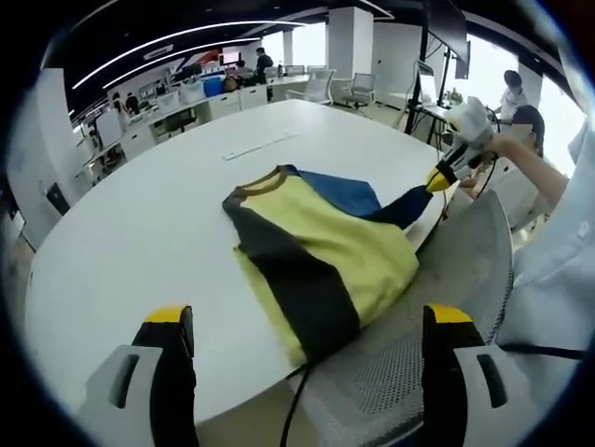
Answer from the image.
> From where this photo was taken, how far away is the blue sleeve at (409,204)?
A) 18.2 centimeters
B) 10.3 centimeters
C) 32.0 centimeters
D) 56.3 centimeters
C
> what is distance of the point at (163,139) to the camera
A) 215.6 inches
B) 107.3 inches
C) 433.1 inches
B
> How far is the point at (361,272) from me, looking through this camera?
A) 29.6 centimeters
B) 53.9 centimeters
A
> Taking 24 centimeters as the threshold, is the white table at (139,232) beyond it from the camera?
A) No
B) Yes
B
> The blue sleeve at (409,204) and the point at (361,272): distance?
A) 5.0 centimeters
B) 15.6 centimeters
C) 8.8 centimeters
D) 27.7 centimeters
B
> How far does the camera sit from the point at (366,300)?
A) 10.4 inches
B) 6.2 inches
A
